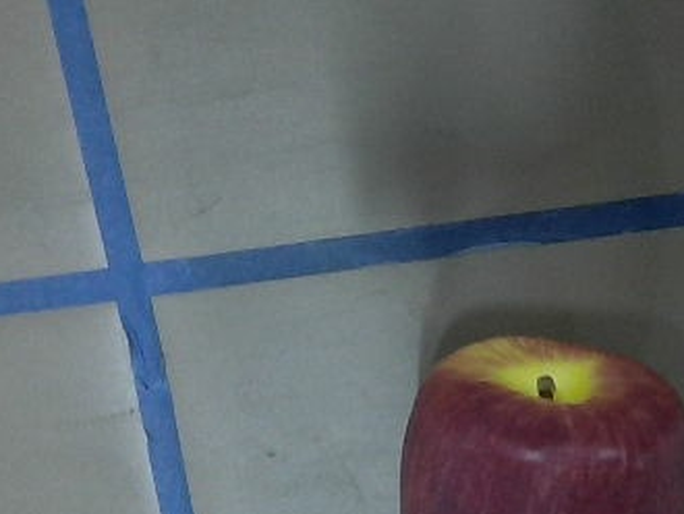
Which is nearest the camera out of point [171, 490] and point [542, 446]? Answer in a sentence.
Checking point [171, 490] against point [542, 446], the one with less depth is point [542, 446].
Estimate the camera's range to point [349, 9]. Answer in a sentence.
The distance between the camera and point [349, 9] comes out to 24.5 cm.
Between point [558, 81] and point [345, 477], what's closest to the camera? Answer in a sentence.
Of point [558, 81] and point [345, 477], the lower depth value goes to point [558, 81].
